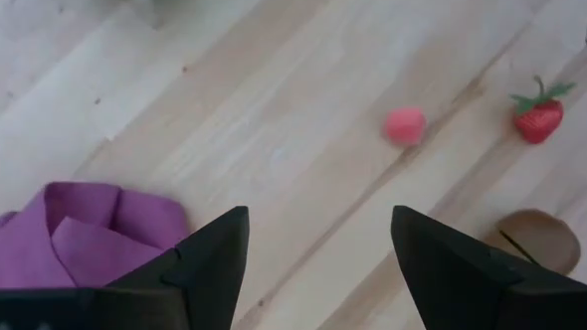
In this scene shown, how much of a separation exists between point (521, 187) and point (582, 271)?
0.248ft

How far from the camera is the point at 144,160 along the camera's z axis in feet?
0.908

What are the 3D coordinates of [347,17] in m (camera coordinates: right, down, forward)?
(0.048, -0.131, 0.286)

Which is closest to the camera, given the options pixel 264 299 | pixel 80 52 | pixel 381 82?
pixel 264 299

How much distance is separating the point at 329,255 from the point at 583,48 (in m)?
0.275

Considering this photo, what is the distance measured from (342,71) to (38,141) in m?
0.277

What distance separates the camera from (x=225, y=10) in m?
0.293

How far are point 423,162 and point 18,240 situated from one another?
293 mm

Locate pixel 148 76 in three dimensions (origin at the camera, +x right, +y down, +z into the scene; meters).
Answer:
(-0.130, -0.080, 0.288)

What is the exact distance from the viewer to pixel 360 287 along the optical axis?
0.824 feet

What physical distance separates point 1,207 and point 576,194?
480 millimetres

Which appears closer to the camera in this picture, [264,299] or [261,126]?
[264,299]

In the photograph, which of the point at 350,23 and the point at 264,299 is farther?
the point at 350,23

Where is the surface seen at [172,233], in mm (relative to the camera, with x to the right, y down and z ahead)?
(-94, 53, 250)

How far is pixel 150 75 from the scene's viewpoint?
288 mm

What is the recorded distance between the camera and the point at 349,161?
0.874 feet

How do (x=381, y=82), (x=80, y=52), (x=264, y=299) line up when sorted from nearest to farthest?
(x=264, y=299) → (x=381, y=82) → (x=80, y=52)

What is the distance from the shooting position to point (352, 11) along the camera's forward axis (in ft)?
0.940

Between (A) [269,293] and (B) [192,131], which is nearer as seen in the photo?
(A) [269,293]

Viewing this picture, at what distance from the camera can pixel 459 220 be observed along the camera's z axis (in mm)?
254

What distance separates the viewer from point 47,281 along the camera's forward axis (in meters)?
0.197

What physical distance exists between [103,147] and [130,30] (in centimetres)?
11.1

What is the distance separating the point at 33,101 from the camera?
291mm
